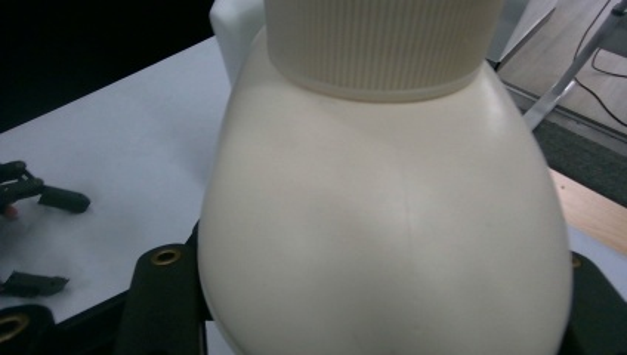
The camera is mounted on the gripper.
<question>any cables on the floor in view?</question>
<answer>Yes, dark ones at upper right.</answer>
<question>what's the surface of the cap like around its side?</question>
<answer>It has fine vertical ridges all the way along the visible side.</answer>
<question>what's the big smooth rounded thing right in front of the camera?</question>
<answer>It's a plastic bottle with a screw cap.</answer>
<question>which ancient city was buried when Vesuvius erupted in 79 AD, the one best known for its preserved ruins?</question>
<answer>That was Pompeii.</answer>
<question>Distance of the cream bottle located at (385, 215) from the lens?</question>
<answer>0.057 m</answer>
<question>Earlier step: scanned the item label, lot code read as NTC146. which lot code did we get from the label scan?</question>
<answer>The lot code was NTC146.</answer>
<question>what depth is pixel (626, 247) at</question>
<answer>0.341 m</answer>
